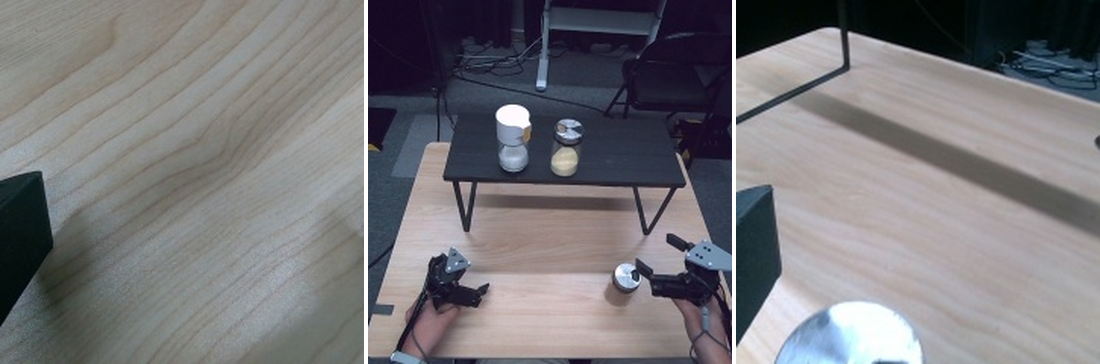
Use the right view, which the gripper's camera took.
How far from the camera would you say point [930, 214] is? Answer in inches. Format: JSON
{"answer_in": 13.4}

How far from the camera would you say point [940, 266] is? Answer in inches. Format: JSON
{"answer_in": 11.7}

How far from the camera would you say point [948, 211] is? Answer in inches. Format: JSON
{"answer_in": 13.5}

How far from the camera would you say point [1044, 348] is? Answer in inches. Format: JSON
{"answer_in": 9.7}

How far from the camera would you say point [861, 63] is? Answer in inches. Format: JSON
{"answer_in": 23.1}

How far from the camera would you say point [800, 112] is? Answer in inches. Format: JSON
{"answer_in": 18.6}

